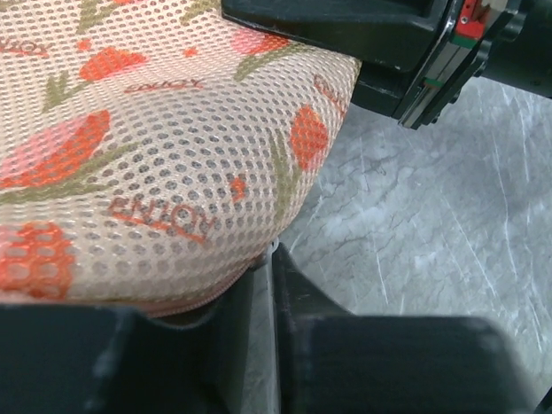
19 inches — is the spot at pixel (451, 115) closer than that to the camera? Answer in JSON.
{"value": true}
I want to know how far the spot at pixel (228, 313) is from the camera. (in inches) Answer in JSON.
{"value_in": 3.1}
Find the distance between the spot at pixel (207, 321) and the camera. (in inches) Answer in JSON.
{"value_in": 2.6}
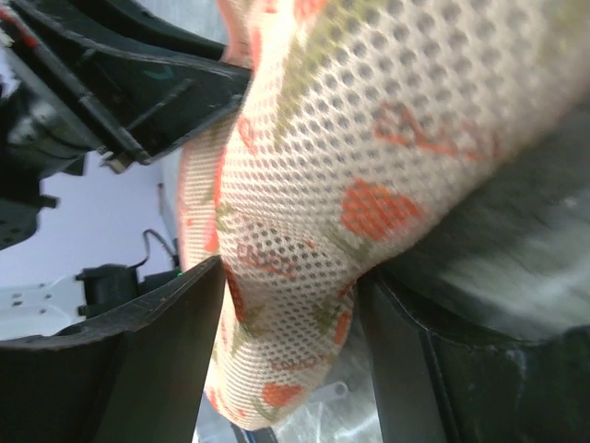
10 inches — is the spot at pixel (250, 19) closer than that to the camera? Answer in JSON.
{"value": true}
I want to know how far the spot at pixel (222, 250) is from the camera. (in inches) Answer in JSON.
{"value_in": 5.1}
Find the distance between the spot at pixel (552, 169) and the camera. (in inches) Answer in JSON.
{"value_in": 3.3}
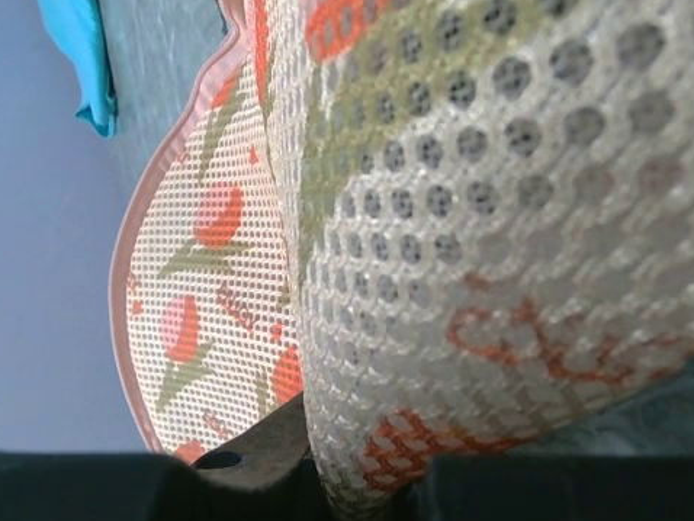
5 inches — is the spot at pixel (495, 354) closer than that to the camera? Answer in JSON.
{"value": true}
I want to know how far the spot at pixel (352, 185) is from the camera. (in inches) Answer in JSON.
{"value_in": 2.6}
Find the distance between the spot at pixel (542, 52) and the camera. (in inches) Answer in JSON.
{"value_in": 1.8}
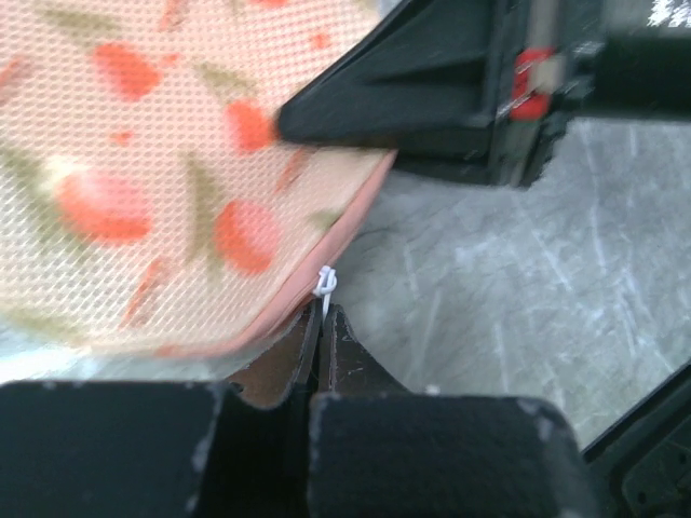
3 inches — is the spot at pixel (353, 163) closer than that to the camera? Answer in JSON.
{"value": false}
I want to know how far the spot at pixel (247, 84) is from the camera. (in inches) Answer in JSON.
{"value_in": 6.0}
Find the distance between the spot at pixel (199, 274) and the camera. (in inches) Answer in JSON.
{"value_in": 5.1}
